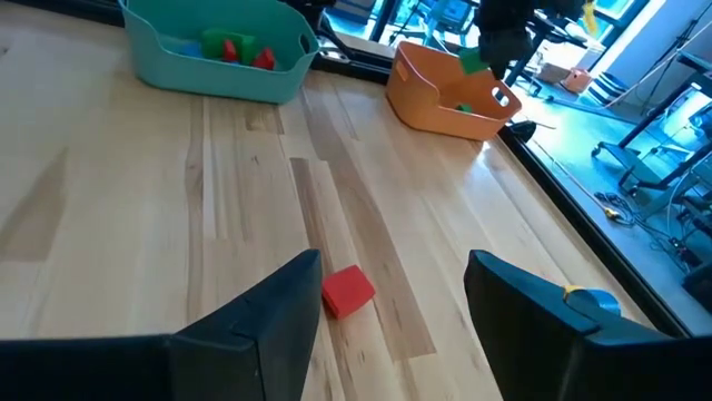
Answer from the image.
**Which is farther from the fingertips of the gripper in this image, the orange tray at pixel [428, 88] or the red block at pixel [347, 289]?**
orange tray

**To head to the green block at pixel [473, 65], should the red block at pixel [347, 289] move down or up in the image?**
up

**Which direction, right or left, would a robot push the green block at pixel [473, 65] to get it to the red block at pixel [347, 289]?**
left

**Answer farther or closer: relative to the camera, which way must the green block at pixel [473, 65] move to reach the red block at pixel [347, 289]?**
closer

